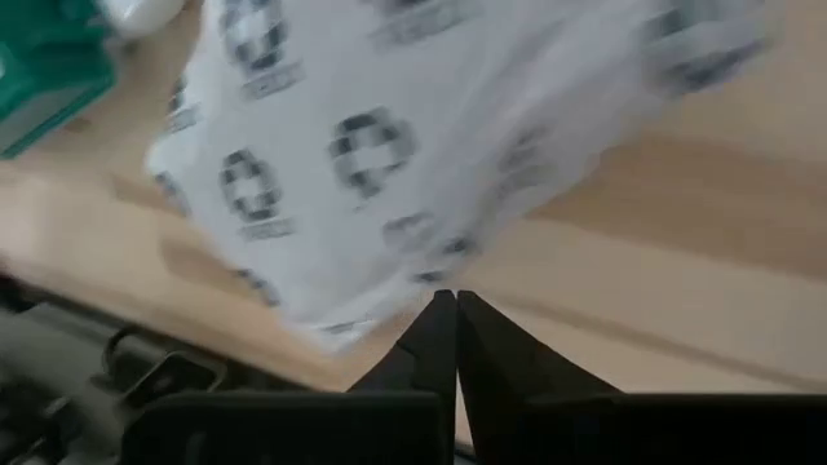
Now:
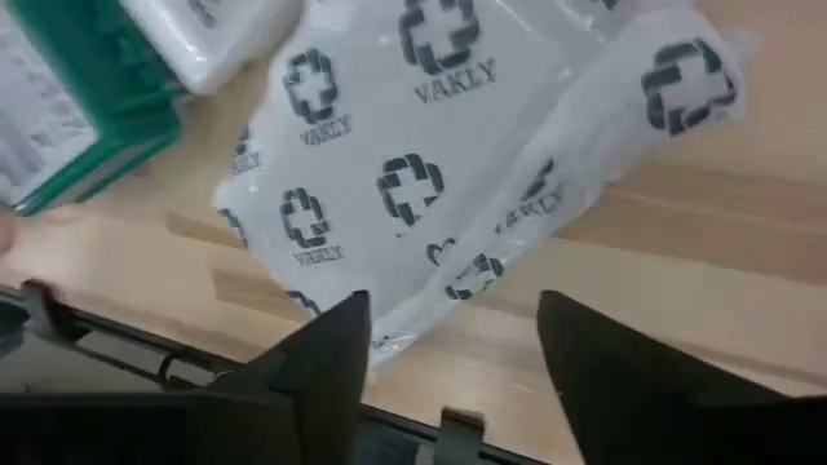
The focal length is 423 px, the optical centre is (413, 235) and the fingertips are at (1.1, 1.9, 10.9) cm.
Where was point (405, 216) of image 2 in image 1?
[361, 187]
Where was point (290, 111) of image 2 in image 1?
[225, 57]
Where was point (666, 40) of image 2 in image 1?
out of view
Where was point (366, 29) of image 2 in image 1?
out of view
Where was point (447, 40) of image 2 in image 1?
out of view
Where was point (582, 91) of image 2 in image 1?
[568, 37]
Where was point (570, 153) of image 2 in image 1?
[554, 115]
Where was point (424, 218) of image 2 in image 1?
[384, 190]
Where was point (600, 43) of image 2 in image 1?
out of view
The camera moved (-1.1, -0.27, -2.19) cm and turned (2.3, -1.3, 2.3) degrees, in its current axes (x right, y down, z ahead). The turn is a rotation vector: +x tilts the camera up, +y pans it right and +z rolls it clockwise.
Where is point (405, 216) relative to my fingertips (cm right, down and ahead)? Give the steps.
Same point in image 1: (361, 187)
Lens distortion: small
With the camera's turn undone = (361, 187) rotated by (-2.3, 1.3, -2.3) degrees = (369, 206)
Disparity in x = 369 - 405 = -36 px
Pixels from centre = 369 - 413 = -44 px
Depth = (focal length * move right - pixels from centre * move ahead) / disparity = (423 * (-1.1) - (-44) * (-2.19)) / (-36) = (-465.3 - 96.36) / (-36) = -561.66 / (-36) = 15.6 cm
Right of the camera = (x - centre x) * depth / focal length = (405 - 413) * 15.6 / 423 = -0.3 cm
Down from the camera = (y - centre y) * depth / focal length = (216 - 235) * 15.6 / 423 = -0.7 cm
Offset = (right, down, depth) - fingertips = (-0.3, -0.7, 15.6) - (1.1, 1.9, 10.9) = (-1.4, -2.6, 4.7) cm
Would closing now pinch that exact spot? no
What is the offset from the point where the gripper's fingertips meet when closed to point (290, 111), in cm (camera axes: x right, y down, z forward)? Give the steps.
Same point in image 1: (225, 57)
Lens distortion: small
With the camera's turn undone = (225, 57) rotated by (-2.3, 1.3, -2.3) degrees = (233, 86)
Disparity in x = 233 - 290 = -57 px
Pixels from centre = 233 - 413 = -180 px
Depth = (focal length * move right - pixels from centre * move ahead) / disparity = (423 * (-1.1) - (-180) * (-2.19)) / (-57) = (-465.3 - 394.2) / (-57) = -859.5 / (-57) = 15.1 cm
Right of the camera = (x - centre x) * depth / focal length = (290 - 413) * 15.1 / 423 = -4.4 cm
Down from the camera = (y - centre y) * depth / focal length = (111 - 235) * 15.1 / 423 = -4.4 cm
Offset = (right, down, depth) - fingertips = (-4.4, -4.4, 15.1) - (1.1, 1.9, 10.9) = (-5.5, -6.3, 4.2) cm
Would closing now pinch that exact spot? no
